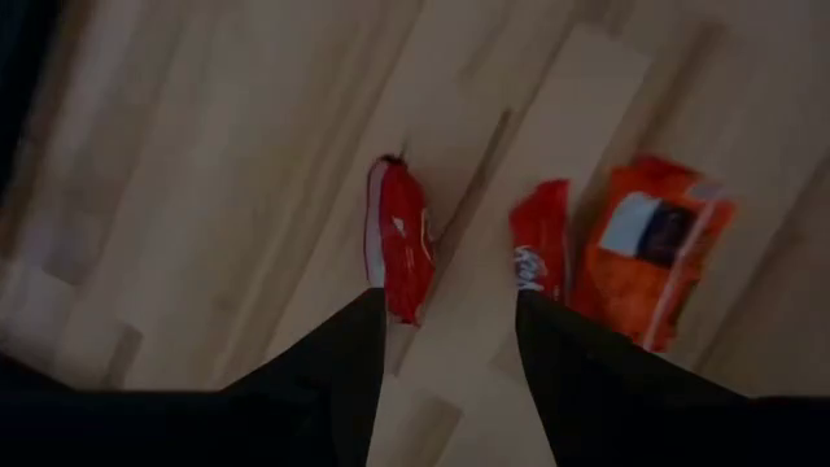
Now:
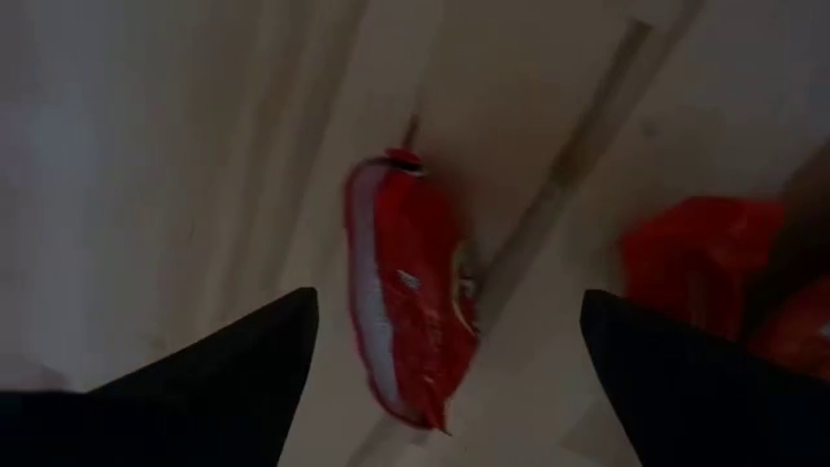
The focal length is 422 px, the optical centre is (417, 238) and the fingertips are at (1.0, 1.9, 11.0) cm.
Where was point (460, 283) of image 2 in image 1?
[425, 230]
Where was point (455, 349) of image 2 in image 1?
[421, 272]
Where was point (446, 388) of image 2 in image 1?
[417, 298]
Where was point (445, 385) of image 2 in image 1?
[416, 296]
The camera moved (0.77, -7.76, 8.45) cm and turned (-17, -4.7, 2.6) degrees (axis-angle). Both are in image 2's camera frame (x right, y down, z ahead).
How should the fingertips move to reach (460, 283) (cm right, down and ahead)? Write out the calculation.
Match in image 1: (425, 230)
Lens distortion: small
With the camera's turn undone = (425, 230) rotated by (17, 4.7, -2.6) degrees = (458, 99)
Shift in y = 99 - 283 = -184 px
Pixels from centre = 99 - 238 = -139 px
Depth = (focal length · move down - pixels from centre · move ahead) / shift = (422 · (-7.76) - (-139) · 8.45) / (-184) = (-3274.72 - (-1174.55)) / (-184) = -2100.17 / (-184) = 11.4 cm
Right of the camera = (x - centre x) · depth / focal length = (460 - 417) · 11.4 / 422 = 1.2 cm
Down from the camera = (y - centre y) · depth / focal length = (283 - 238) · 11.4 / 422 = 1.2 cm
Offset = (right, down, depth) - fingertips = (1.2, 1.2, 11.4) - (1.0, 1.9, 11.0) = (0.2, -0.7, 0.4) cm
Between the fingers? maybe
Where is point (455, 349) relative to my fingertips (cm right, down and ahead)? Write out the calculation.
Match in image 1: (421, 272)
Lens distortion: small
With the camera's turn undone = (421, 272) rotated by (17, 4.7, -2.6) degrees = (455, 144)
Shift in y = 144 - 349 = -205 px
Pixels from centre = 144 - 238 = -94 px
Depth = (focal length · move down - pixels from centre · move ahead) / shift = (422 · (-7.76) - (-94) · 8.45) / (-205) = (-3274.72 - (-794.3)) / (-205) = -2480.42 / (-205) = 12.1 cm
Right of the camera = (x - centre x) · depth / focal length = (455 - 417) · 12.1 / 422 = 1.1 cm
Down from the camera = (y - centre y) · depth / focal length = (349 - 238) · 12.1 / 422 = 3.2 cm
Offset = (right, down, depth) - fingertips = (1.1, 3.2, 12.1) - (1.0, 1.9, 11.0) = (0.1, 1.3, 1.1) cm
Between the fingers? maybe
